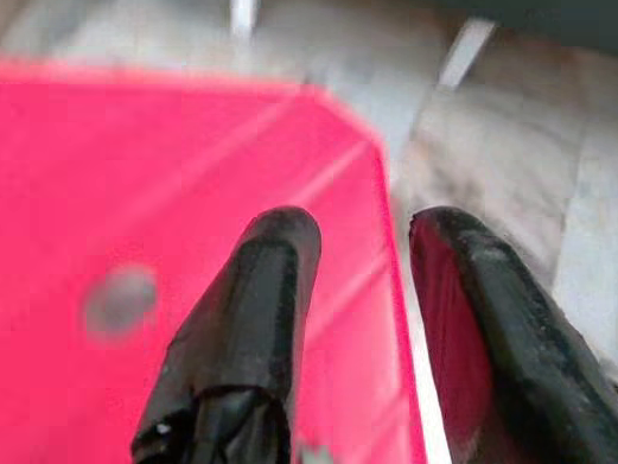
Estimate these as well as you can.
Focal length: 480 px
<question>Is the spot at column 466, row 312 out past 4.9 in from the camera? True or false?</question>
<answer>False</answer>
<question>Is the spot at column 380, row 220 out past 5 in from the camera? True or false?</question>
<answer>True</answer>
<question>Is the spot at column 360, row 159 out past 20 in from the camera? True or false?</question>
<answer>False</answer>
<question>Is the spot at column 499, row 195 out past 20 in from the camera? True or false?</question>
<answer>True</answer>
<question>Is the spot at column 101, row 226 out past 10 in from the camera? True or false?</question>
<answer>False</answer>
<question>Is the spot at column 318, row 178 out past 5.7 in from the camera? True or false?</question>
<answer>True</answer>
